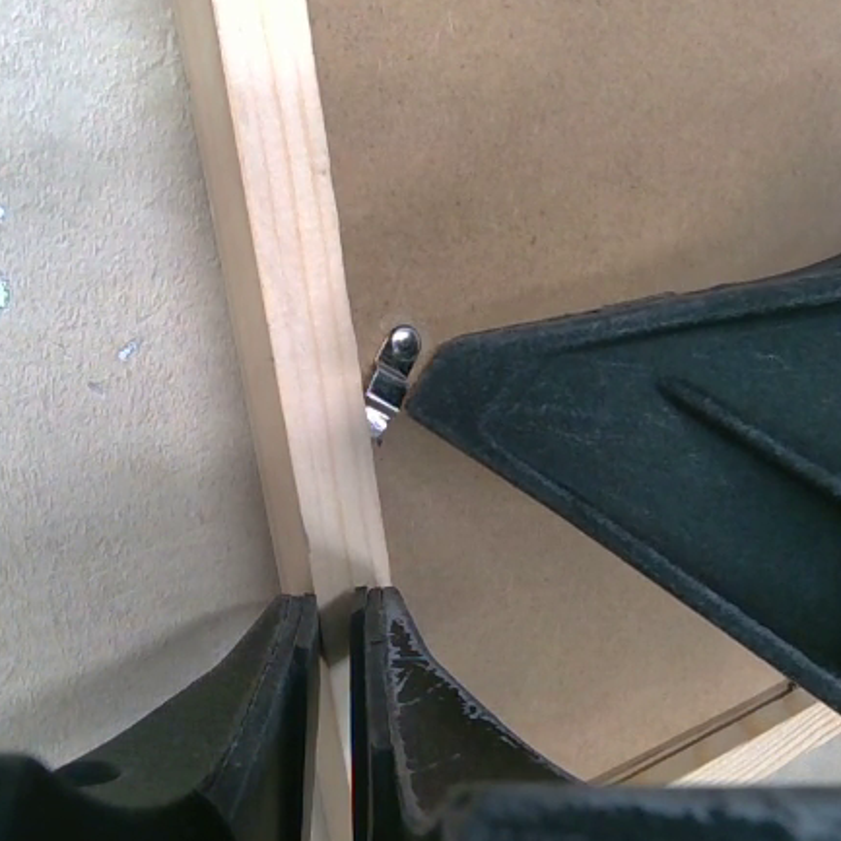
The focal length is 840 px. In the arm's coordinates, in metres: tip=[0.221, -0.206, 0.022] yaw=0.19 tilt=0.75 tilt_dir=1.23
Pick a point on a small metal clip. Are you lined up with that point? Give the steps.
Small metal clip: at (403, 346)
Spot straight below the gripper: (305, 578)
Offset right in the picture ≈ 0.016 m
Offset up in the picture ≈ 0.045 m
Picture right, in the arm's axes = (cos(yaw), sin(yaw)) = (cos(0.19), sin(0.19)) = (0.982, 0.189)
Picture up, in the arm's axes = (-sin(yaw), cos(yaw)) = (-0.189, 0.982)
Move = offset right · picture right + offset up · picture up = 0.016 · (0.982, 0.189) + 0.045 · (-0.189, 0.982) = (0.007, 0.047) m
New position = tip + move = (0.221, -0.206) + (0.007, 0.047) = (0.228, -0.159) m
Distance to move = √(0.007² + 0.047²) = 0.048 m
Lined up (within 0.02 m)? 0.048 ≥ 0.02, so no
